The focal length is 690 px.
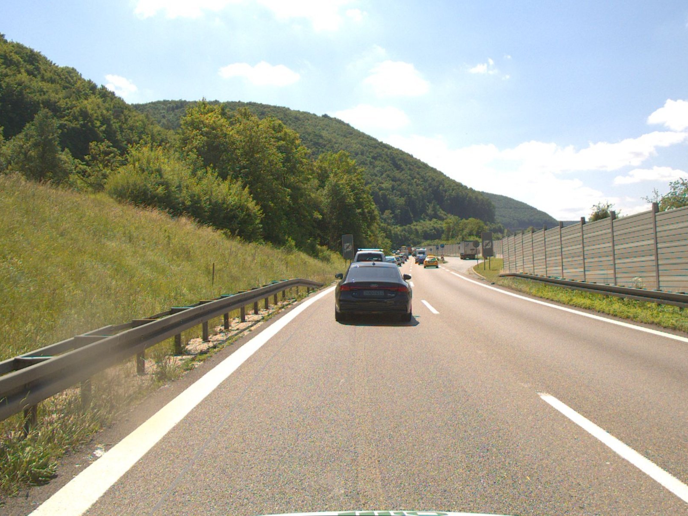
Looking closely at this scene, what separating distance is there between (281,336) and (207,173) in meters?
56.2

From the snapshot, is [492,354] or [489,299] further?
[489,299]

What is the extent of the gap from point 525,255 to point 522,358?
35.3 metres

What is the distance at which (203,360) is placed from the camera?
1033 centimetres

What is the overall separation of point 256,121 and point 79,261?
159 feet

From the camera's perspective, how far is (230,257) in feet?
119

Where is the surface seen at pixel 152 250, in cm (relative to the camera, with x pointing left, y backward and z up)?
(714, -2598, 28)

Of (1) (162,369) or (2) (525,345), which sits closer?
(1) (162,369)

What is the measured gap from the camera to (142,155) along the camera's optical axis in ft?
174

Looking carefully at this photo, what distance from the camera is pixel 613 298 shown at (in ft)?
72.1

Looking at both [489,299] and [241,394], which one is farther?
[489,299]

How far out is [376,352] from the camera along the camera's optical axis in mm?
11356

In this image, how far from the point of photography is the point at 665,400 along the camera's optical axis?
767cm

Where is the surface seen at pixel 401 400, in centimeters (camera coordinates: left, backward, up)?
(-63, -757, -149)

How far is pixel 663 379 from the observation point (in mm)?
8982

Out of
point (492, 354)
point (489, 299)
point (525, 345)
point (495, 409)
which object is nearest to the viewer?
point (495, 409)

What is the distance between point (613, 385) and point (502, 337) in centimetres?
511

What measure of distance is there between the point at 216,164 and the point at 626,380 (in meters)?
60.5

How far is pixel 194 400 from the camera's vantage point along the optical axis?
293 inches

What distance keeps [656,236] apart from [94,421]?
2043cm

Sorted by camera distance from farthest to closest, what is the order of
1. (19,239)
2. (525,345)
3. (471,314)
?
(471,314) > (19,239) > (525,345)

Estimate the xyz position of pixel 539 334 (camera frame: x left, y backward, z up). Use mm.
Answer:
(-4048, -14288, -1515)

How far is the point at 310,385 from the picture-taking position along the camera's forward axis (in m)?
8.36
